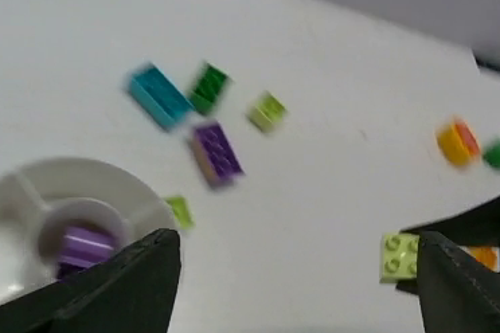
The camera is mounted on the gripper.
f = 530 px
Scanning the gripper left-to-right across the camera view, does it line up with the green lego @ 398,263 after or before crossing where it is now? Answer: after
Tap the green lego @ 398,263 on its right side, camera view. Does the green lego @ 398,263 end up closer or farther, relative to the purple lego @ 219,163? Answer: closer
If this image is rotated 90 degrees clockwise, would the purple lego @ 219,163 end up below or above the gripper? Answer: above
